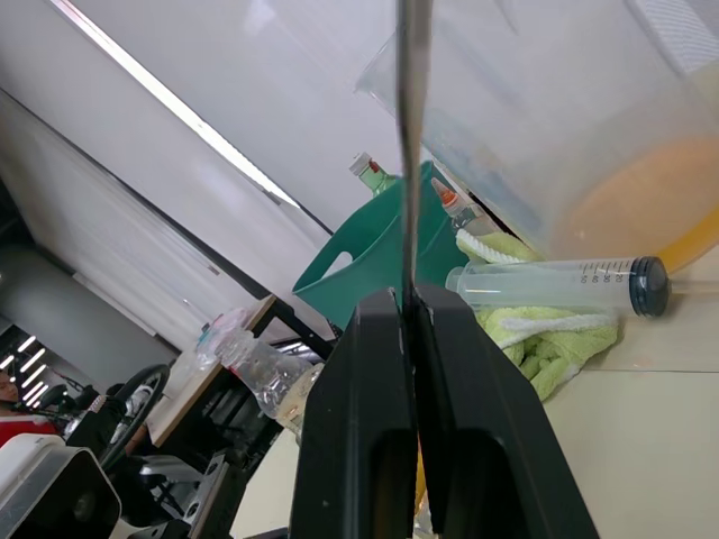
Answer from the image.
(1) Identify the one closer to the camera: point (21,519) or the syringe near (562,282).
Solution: point (21,519)
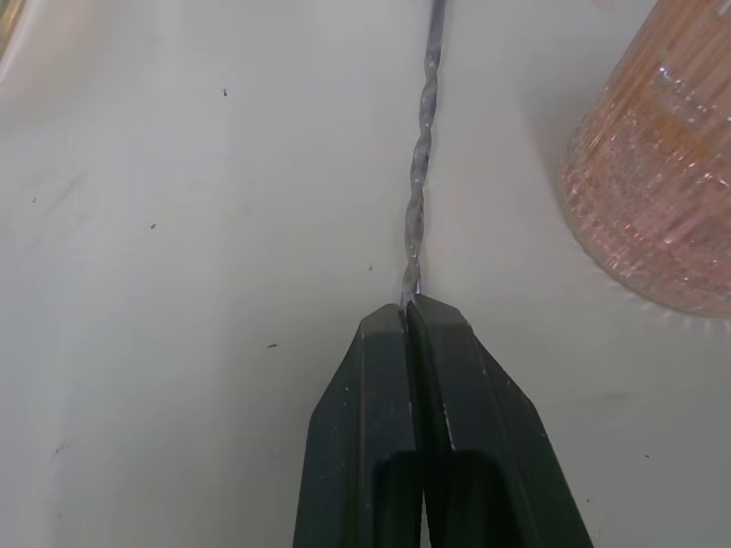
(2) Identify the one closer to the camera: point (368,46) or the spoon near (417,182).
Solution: spoon near (417,182)
